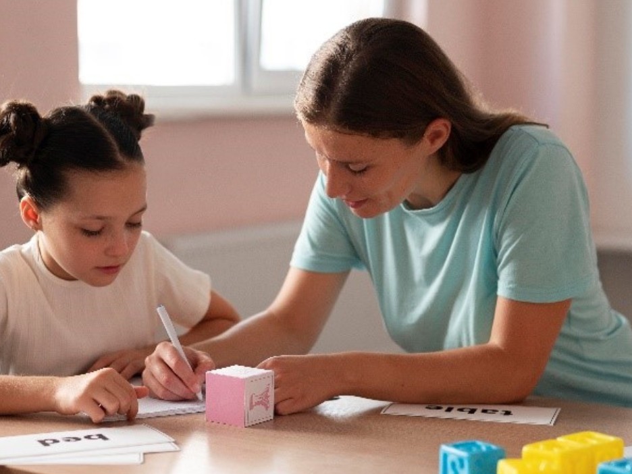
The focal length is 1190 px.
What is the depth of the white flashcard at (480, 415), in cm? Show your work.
Edge pixels: (386, 406), (557, 417)
True span ≈ 23.3 cm
Apparent span = √((557 − 386)² + (417 − 406)²) = 171 px
Depth = focal length × true span / apparent span = 1190 × 23.3 / 171 = 162.1 cm
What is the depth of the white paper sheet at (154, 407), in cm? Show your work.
Edge pixels: (105, 418), (205, 409)
True span ≈ 13.7 cm
Apparent span = √((205 − 105)² + (418 − 409)²) = 100 px
Depth = focal length × true span / apparent span = 1190 × 13.7 / 100 = 163.0 cm
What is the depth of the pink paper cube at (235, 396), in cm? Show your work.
Edge pixels: (205, 396), (275, 396)
True span ≈ 9.1 cm
Apparent span = 275 − 205 = 70 px
Depth = focal length × true span / apparent span = 1190 × 9.1 / 70 = 154.7 cm
